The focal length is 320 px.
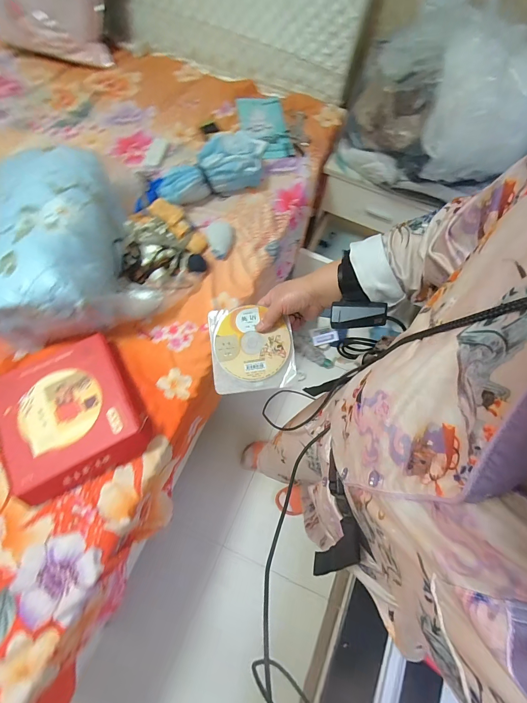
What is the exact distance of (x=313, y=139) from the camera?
1.14m

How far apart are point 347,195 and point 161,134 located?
2.314ft

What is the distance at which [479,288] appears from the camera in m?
0.20

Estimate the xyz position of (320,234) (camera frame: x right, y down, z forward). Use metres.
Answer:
(0.263, -0.541, 1.473)

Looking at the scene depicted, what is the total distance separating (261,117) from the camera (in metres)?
1.13

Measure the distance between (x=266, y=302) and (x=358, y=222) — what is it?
102.1cm

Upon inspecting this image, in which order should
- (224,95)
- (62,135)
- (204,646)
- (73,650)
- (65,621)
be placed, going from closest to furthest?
(65,621) < (73,650) < (62,135) < (224,95) < (204,646)

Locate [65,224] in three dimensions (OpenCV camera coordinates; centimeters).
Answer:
(-44.7, -28.7, 71.8)

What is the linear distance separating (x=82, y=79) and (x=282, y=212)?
93.6 cm

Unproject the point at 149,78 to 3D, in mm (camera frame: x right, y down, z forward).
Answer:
(-421, -1008, 1171)

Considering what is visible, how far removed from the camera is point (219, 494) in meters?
1.21

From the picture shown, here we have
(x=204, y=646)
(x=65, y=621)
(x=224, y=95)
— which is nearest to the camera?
(x=65, y=621)

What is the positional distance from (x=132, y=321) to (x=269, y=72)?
111.3 cm

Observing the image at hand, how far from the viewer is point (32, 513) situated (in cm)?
65.8

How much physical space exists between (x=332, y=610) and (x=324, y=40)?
1.89 metres

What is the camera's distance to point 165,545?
58.01 inches

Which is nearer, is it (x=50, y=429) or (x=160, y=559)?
(x=50, y=429)

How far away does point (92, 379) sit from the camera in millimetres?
725

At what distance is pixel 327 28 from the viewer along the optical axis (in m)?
1.07

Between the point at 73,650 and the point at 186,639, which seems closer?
the point at 73,650

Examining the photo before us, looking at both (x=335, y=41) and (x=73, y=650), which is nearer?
(x=73, y=650)

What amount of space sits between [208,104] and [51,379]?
1108mm

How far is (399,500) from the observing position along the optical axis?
0.23 m
